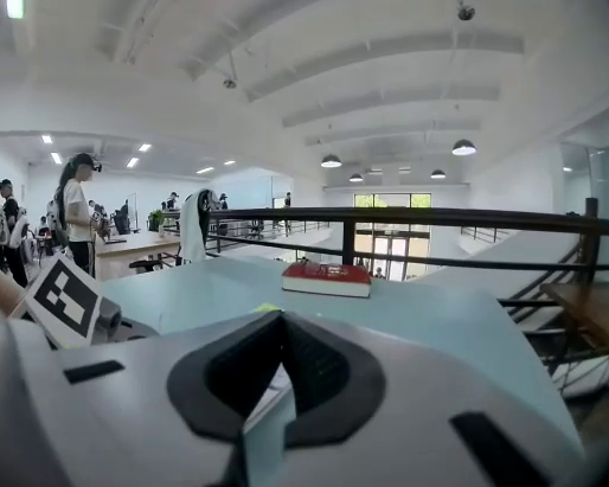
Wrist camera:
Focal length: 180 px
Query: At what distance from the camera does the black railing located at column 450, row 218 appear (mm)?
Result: Close to 653 millimetres.
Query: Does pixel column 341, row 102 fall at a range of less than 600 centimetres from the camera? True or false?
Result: true
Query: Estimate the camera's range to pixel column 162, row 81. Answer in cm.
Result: That's 182.8 centimetres.
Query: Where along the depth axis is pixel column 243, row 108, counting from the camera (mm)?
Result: Its depth is about 3484 millimetres.
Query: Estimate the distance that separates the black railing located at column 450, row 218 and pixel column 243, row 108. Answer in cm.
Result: approx 472.7 centimetres
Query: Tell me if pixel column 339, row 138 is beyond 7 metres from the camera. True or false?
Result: false
